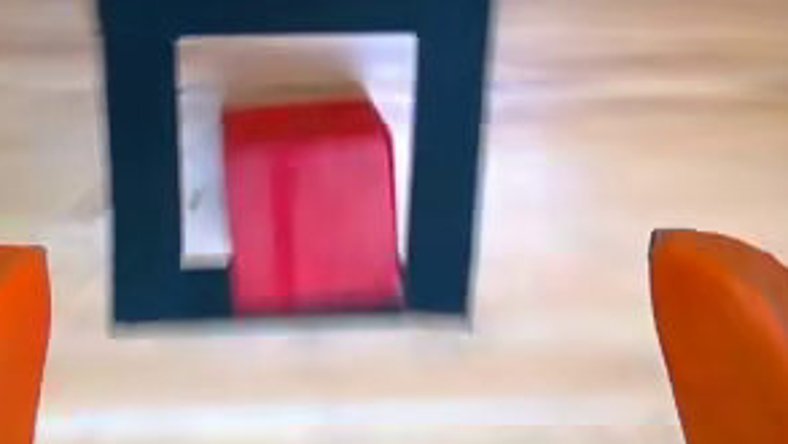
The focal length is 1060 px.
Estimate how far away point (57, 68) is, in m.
0.275
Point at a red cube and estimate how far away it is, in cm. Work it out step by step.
Pixel: (307, 176)
Opposite edges: (305, 103), (318, 309)
Span in the image = √((318 - 305)² + (309 - 103)²) = 206 px
Real span ≈ 5.4 cm
Depth = focal length × real span / span in the image = 1060 × 5.4 / 206 = 27.8 cm
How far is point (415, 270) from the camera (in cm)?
29.9
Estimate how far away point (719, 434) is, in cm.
12.0
